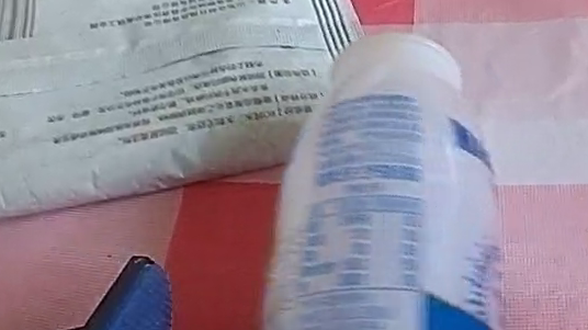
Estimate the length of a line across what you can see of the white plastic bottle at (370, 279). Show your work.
Actual span ≈ 3.8 cm
Endpoints: (268, 270), (500, 292)
Apparent span = sqrt((500 - 268)^2 + (292 - 270)^2) = 233 px
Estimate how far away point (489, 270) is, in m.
0.109
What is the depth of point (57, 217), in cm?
15.8
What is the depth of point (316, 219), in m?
0.109
